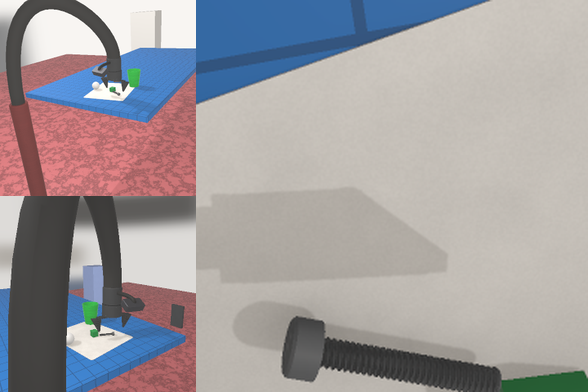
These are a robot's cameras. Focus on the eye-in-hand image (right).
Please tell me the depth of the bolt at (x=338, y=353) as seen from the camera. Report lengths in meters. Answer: about 0.172 m
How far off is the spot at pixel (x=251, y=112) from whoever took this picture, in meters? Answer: about 0.149 m
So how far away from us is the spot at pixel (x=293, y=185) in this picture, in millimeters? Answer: about 158 mm
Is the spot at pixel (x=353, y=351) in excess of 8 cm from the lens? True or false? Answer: true
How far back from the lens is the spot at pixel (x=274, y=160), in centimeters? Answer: about 15.5 cm
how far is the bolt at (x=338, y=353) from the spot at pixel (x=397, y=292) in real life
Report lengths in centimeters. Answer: about 2.1 cm
